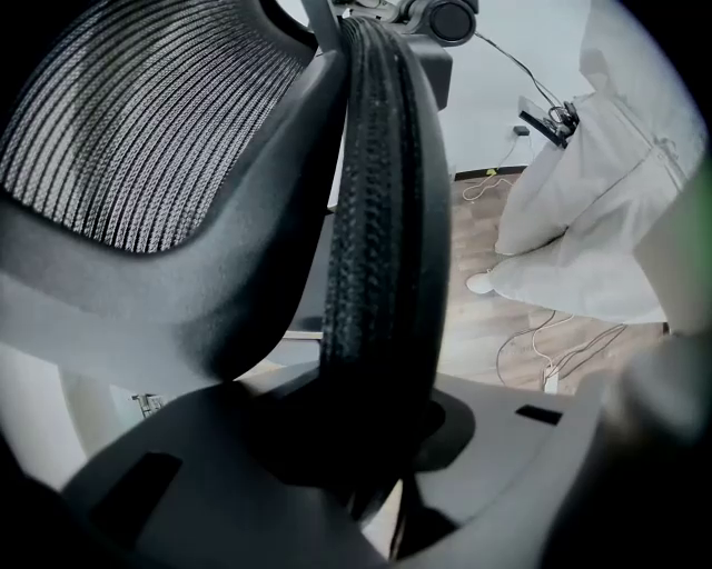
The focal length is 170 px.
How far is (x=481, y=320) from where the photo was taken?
2.505 ft

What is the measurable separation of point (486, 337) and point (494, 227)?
62.2 cm

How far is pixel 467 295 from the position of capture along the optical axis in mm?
808

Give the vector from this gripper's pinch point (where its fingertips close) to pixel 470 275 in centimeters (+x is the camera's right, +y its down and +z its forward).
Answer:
(60.9, -9.7, 70.5)

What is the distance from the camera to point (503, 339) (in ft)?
2.30

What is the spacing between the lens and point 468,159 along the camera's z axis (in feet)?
2.28

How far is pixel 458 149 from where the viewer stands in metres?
0.64

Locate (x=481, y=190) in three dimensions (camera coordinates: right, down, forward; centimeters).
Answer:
(76.9, -57.4, 82.1)

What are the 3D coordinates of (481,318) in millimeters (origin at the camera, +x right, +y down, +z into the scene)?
(661, 189, 766)

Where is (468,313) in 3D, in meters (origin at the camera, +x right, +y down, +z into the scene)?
(0.598, 0.165, 0.792)

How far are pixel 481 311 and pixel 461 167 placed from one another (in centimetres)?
82.2

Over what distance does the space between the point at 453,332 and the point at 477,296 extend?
0.24m

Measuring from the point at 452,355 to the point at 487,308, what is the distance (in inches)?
12.42

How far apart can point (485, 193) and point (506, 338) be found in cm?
85.3

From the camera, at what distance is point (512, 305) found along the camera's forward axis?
2.326 ft

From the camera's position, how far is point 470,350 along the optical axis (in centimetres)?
76.1

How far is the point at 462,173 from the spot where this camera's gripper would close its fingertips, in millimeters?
1189

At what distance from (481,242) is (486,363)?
2.193 ft

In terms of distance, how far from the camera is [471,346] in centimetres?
76.3

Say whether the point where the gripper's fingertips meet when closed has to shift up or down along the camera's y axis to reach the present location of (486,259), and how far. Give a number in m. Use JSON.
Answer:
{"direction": "up", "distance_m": 0.184}

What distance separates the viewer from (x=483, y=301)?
77.3 cm
